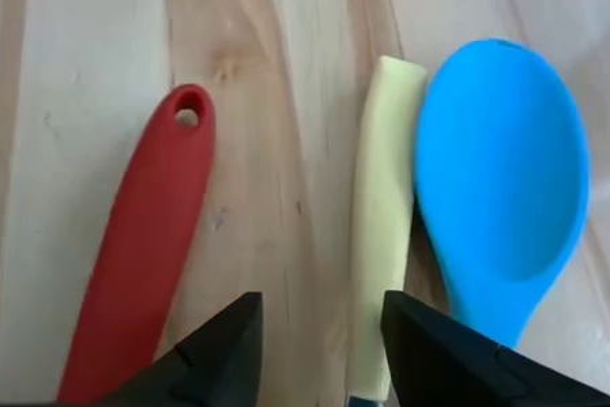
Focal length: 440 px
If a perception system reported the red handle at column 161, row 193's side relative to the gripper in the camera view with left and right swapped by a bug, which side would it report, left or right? right
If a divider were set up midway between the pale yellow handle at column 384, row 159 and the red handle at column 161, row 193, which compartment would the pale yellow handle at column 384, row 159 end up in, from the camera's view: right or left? right
